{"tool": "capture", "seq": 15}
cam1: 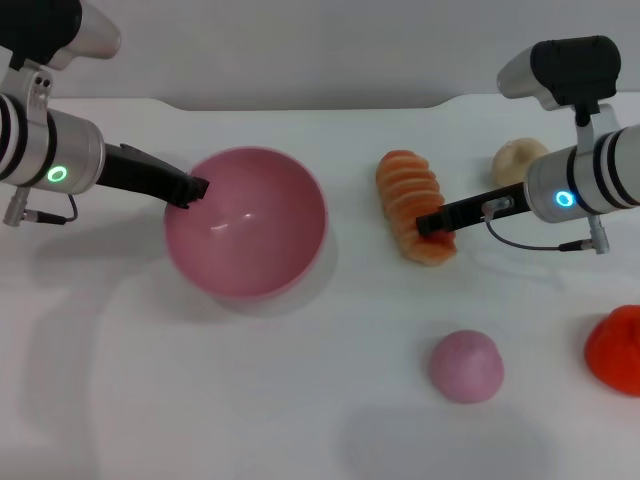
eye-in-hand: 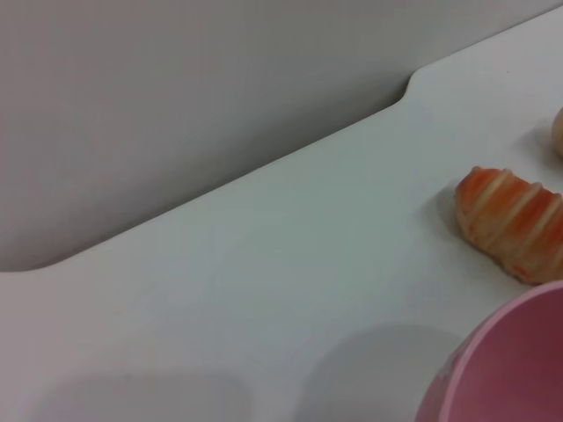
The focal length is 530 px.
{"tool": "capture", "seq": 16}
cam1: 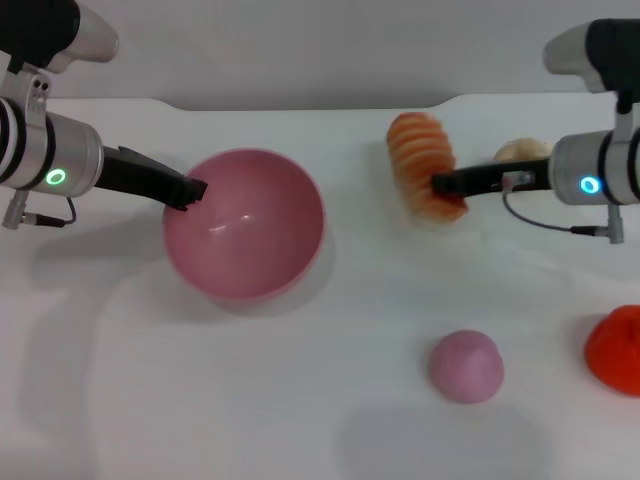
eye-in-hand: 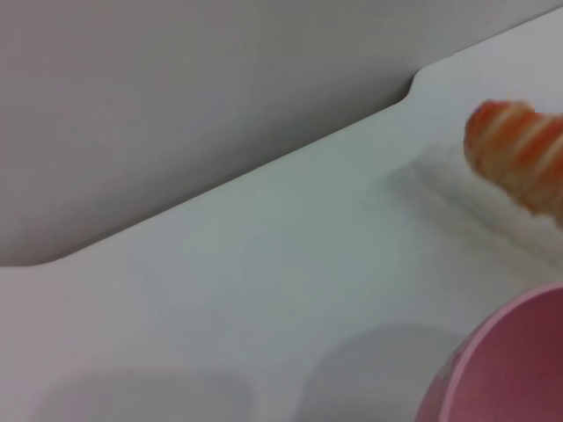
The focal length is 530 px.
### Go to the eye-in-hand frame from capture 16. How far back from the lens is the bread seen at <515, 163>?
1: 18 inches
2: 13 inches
2

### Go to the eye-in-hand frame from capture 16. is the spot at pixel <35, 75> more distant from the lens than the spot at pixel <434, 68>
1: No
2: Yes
1

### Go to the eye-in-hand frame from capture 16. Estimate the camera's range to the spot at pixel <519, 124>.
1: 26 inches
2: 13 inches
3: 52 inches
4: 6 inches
2

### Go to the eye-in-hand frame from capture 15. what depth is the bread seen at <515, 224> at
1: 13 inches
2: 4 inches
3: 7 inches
1

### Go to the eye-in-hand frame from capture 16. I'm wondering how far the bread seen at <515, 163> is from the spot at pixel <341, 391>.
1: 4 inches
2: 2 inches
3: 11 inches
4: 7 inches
4

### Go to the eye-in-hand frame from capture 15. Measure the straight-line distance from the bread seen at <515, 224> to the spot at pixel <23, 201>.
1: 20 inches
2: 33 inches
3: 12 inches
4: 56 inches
3

